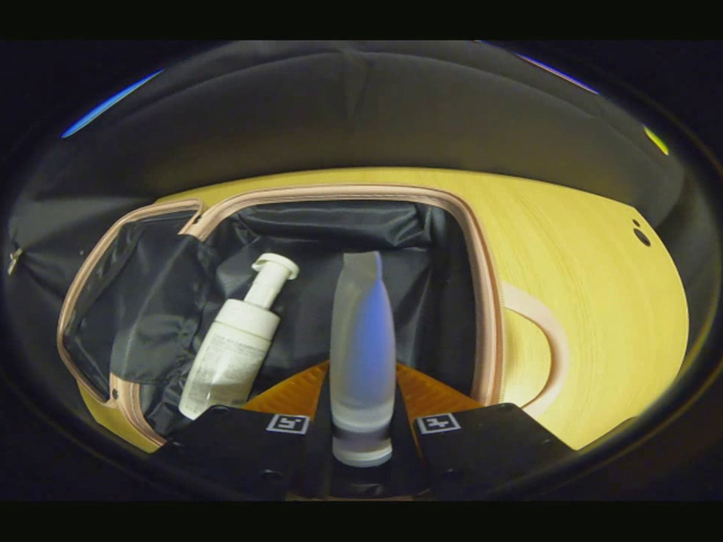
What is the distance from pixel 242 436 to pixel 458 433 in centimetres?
7.4

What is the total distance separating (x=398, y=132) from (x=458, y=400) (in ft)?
1.414

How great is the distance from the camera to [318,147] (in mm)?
319

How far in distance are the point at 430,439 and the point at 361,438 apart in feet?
0.120

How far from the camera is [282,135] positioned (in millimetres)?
262

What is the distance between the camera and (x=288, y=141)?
0.281 metres

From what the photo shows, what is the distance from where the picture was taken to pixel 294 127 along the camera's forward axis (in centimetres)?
25.6

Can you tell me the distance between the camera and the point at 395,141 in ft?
1.155

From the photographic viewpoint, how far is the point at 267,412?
65 mm

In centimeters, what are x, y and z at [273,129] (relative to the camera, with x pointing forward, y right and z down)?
(24.2, -12.3, -23.9)

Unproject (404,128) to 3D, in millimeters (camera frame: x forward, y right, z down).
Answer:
(315, 77, -291)

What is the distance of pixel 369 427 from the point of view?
73 millimetres

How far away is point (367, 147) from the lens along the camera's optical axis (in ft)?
1.166

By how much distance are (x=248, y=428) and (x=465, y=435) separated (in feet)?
0.248

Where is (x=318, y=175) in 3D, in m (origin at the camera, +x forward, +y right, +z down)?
(0.387, -0.079, -0.207)

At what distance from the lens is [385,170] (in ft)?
1.328

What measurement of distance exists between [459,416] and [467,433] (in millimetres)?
13
